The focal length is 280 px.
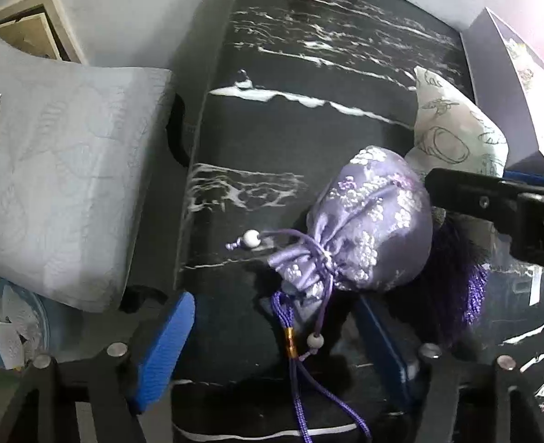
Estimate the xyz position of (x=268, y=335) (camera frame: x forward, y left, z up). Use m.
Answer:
(0.141, 0.002, -0.060)

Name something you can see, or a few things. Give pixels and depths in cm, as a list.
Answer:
- black marble table (300, 70): 19.1 cm
- lilac brocade drawstring pouch (371, 224): 11.2 cm
- grey cushion (49, 190): 44.7 cm
- packet (452, 135): 14.5 cm

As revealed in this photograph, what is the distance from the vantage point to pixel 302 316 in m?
0.141

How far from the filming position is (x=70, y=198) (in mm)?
455

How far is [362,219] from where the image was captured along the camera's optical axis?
113 millimetres

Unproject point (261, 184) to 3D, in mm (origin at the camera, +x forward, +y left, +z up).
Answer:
(162, 6, 21)

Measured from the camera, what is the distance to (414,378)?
0.063 meters

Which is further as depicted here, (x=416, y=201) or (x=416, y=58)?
(x=416, y=58)

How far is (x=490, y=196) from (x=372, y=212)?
0.170 ft

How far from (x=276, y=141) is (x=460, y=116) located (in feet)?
0.400

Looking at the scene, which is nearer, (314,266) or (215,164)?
(314,266)

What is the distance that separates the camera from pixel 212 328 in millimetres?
138

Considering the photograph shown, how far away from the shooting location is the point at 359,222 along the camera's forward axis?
4.46 inches

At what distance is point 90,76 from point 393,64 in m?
0.676

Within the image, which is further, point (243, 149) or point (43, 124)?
point (43, 124)

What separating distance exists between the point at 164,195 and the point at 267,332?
78.4 centimetres

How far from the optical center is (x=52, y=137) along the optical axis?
0.472 m

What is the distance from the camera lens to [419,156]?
0.164m
